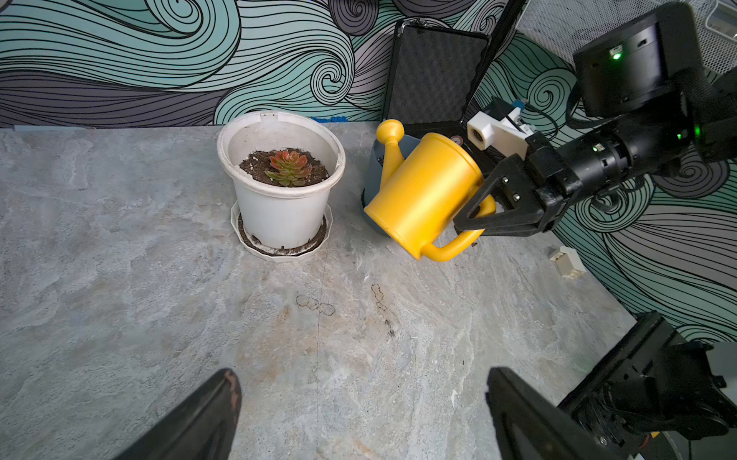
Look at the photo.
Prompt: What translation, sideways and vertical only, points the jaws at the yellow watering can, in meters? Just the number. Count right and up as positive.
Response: (+0.075, +0.006)

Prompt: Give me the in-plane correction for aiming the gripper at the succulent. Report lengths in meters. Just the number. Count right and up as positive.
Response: (-0.106, +0.003)

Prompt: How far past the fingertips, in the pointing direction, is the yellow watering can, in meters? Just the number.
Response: 0.217

